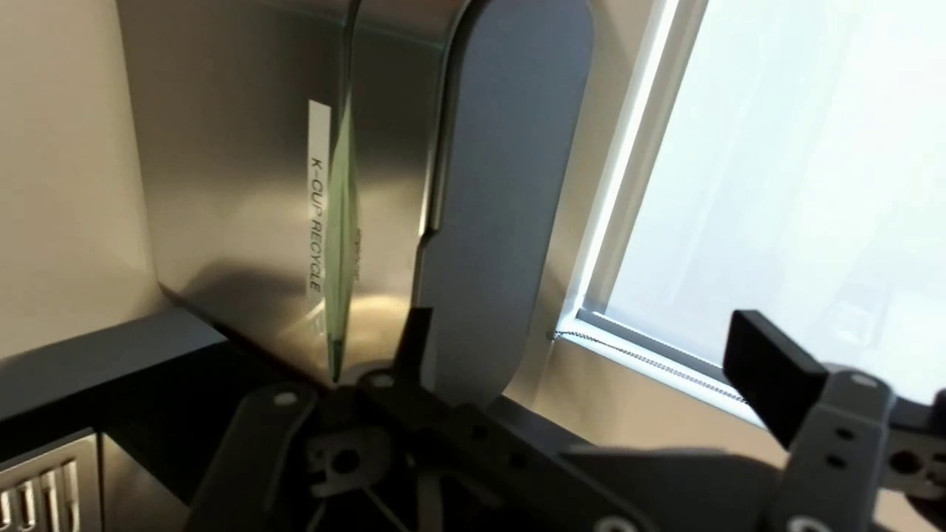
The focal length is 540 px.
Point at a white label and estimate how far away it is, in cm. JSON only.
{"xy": [320, 111], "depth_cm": 23.4}
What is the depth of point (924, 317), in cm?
69.1
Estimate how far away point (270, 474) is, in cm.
8.6
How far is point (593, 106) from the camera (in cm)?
74.0
